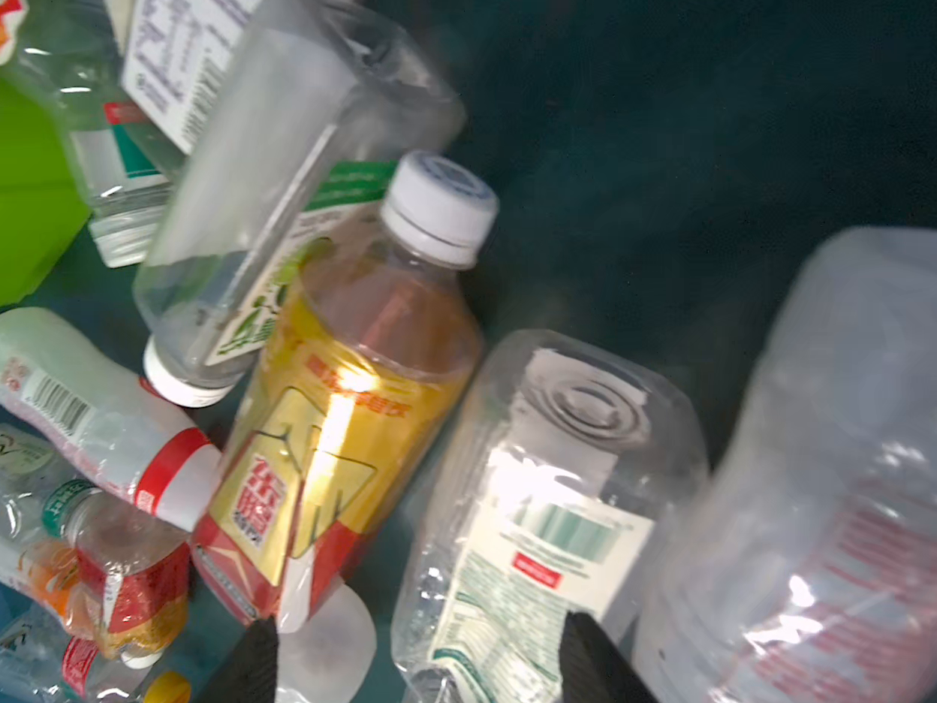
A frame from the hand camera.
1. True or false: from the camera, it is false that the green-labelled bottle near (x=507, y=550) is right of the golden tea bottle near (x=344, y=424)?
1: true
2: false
2: false
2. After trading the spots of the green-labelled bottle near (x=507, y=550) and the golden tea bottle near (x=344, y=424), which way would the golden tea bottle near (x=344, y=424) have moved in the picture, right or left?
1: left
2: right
2: right
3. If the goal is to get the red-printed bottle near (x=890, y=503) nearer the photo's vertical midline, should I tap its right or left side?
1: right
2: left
1: right
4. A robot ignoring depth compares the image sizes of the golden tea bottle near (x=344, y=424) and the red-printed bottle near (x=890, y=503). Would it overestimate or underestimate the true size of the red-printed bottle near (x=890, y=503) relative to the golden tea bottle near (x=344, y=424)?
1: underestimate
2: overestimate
2: overestimate
